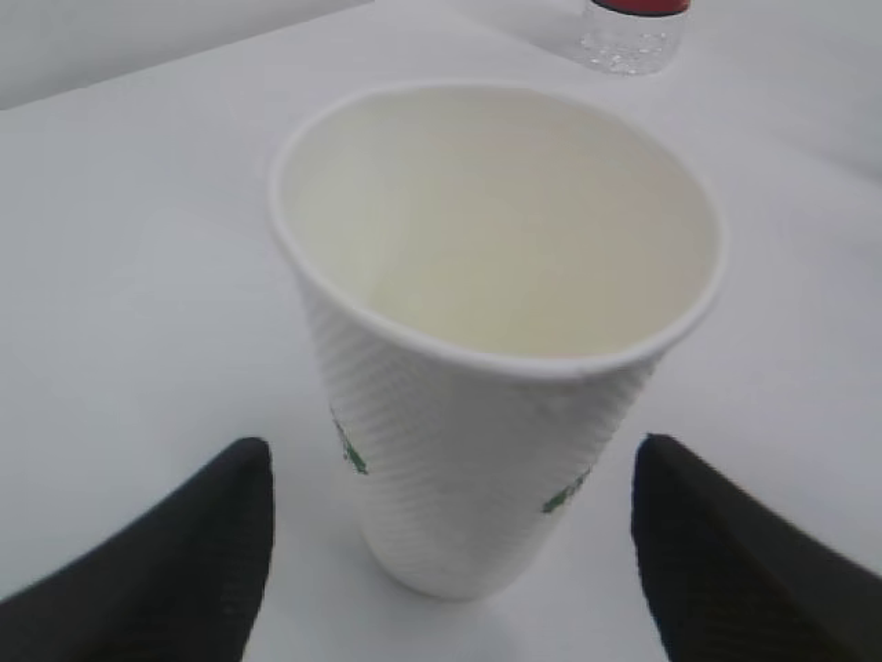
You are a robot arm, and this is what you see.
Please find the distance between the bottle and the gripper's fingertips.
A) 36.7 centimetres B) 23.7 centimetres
A)
